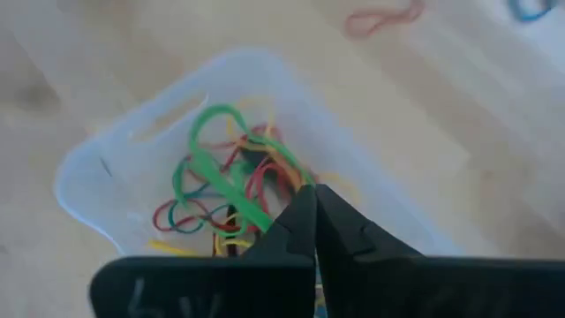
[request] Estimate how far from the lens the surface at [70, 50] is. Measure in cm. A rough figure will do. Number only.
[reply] 26
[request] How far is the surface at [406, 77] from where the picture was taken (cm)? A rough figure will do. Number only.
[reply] 27
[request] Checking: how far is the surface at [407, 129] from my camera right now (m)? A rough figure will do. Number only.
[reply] 0.25
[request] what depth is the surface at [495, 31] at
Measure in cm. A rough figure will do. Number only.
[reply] 29
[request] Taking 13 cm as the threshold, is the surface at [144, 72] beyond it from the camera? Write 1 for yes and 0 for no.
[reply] 1
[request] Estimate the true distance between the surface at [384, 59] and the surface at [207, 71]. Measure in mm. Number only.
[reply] 167
